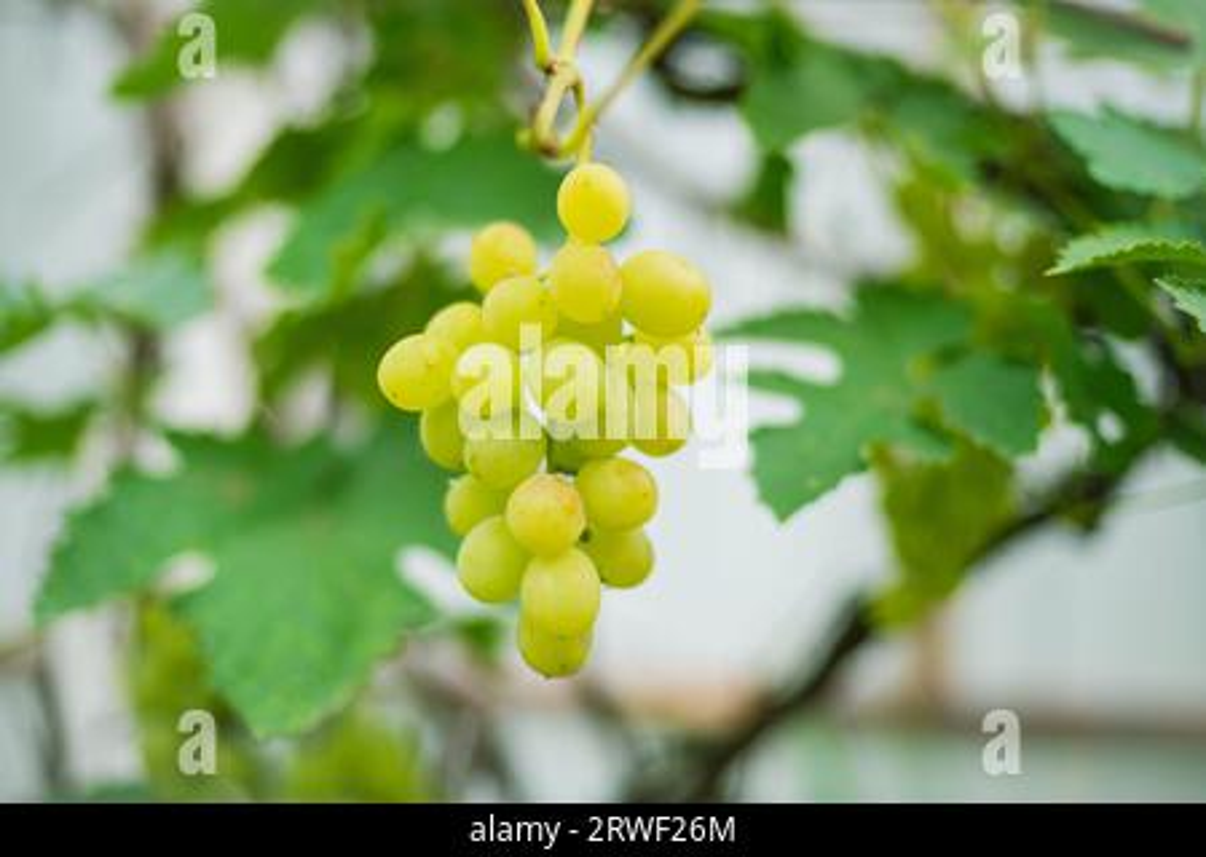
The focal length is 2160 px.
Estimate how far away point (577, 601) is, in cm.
52.3
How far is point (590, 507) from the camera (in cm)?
54.1
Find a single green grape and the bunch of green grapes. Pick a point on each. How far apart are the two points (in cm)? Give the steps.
Single green grape: at (569, 384), depth: about 53.3 cm
Bunch of green grapes: at (556, 411), depth: about 53.5 cm
Offset in the image plane: about 0.7 cm
Depth offset = 53.5 - 53.3 = 0.2 cm
Straight-line distance = sqrt(offset in the image plane^2 + depth offset^2) = sqrt(0.7^2 + 0.2^2) = 0.7 cm
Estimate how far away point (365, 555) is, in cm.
71.3
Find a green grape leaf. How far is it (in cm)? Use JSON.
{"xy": [269, 563], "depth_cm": 70.6}
